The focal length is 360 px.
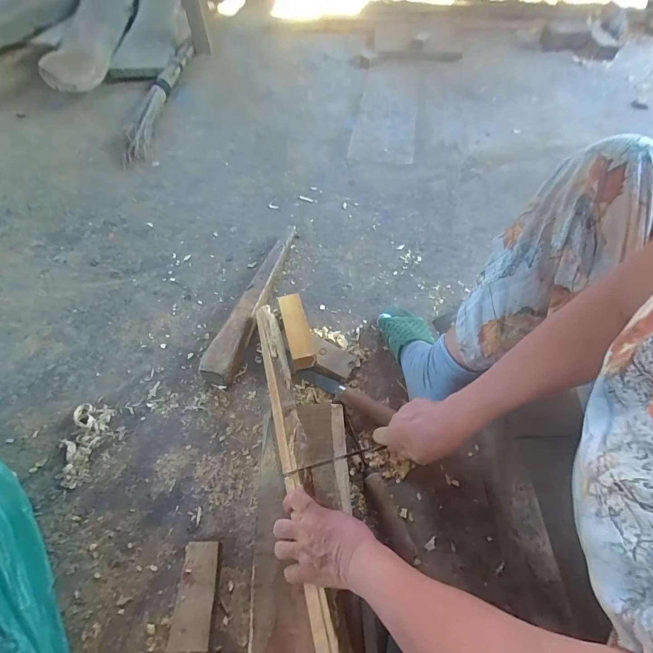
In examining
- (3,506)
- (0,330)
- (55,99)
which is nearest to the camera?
(3,506)

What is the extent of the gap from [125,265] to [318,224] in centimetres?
47.5

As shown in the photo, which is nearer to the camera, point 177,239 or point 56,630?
point 56,630

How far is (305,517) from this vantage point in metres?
0.433

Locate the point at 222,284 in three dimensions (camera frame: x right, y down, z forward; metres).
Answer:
(-0.233, -0.093, 0.807)

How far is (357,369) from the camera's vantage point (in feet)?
2.189

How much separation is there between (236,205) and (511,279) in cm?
76.4

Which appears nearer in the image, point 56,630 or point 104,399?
point 56,630

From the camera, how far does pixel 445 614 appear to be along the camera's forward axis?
25.9cm

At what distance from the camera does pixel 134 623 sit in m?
0.464

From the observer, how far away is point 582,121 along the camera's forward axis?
1318 mm

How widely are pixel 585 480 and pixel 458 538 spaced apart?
0.358m

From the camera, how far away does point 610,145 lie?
39.3 centimetres

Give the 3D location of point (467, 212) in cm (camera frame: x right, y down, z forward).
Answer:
(37.5, -30.4, 96.2)

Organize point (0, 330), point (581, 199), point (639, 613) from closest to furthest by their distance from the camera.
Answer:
point (639, 613) < point (581, 199) < point (0, 330)

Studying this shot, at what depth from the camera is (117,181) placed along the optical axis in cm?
108.9

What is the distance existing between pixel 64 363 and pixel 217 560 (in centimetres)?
48.0

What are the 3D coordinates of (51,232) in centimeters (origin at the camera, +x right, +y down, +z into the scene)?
(-71.6, -24.6, 94.2)

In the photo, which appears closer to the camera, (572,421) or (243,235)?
(572,421)

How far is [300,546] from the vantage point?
0.420 meters

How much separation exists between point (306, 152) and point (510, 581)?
3.830ft

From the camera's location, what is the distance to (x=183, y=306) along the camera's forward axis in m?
0.772

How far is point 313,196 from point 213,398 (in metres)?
0.635
